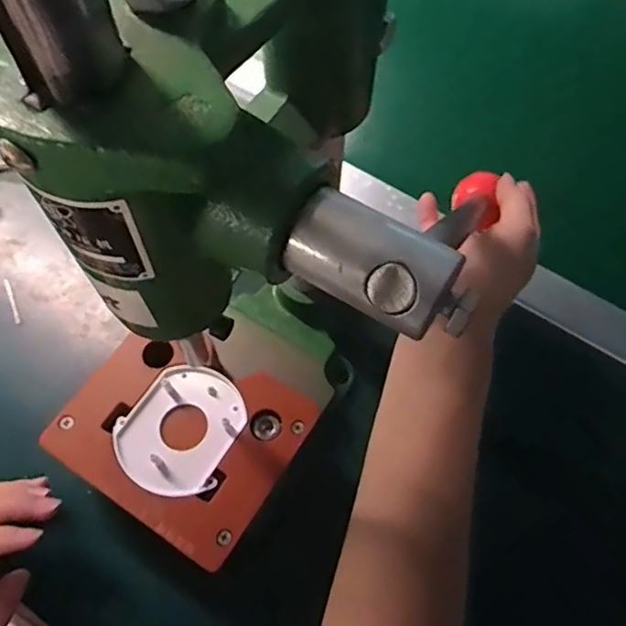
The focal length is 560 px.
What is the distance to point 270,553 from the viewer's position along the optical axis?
0.317 metres

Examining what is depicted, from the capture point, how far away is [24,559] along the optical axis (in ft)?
1.100

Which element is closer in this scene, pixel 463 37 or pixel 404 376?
pixel 404 376

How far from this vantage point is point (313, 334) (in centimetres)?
37.9

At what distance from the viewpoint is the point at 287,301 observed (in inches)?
15.32

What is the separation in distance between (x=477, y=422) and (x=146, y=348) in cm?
18.6

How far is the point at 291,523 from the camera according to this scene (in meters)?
0.317

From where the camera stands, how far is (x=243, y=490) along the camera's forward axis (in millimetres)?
292

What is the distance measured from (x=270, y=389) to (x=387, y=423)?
0.229 feet

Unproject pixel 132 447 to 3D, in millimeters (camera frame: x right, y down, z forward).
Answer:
(-98, 72, 302)

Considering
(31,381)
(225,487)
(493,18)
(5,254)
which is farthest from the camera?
(493,18)

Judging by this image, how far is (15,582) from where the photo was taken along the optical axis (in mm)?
302

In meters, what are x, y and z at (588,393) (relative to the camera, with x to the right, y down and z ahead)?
(0.216, 0.064, 0.440)

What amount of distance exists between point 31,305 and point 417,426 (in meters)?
0.299

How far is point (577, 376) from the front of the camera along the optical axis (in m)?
0.446

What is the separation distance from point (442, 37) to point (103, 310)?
485 mm

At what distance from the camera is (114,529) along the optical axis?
0.348 m

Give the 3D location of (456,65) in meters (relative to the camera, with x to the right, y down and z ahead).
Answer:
(0.160, -0.276, 0.624)

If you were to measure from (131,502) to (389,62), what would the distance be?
55.6cm

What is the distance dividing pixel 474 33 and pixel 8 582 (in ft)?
2.153

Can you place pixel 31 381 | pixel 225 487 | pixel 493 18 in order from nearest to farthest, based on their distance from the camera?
pixel 225 487
pixel 31 381
pixel 493 18

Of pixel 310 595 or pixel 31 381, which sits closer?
pixel 310 595
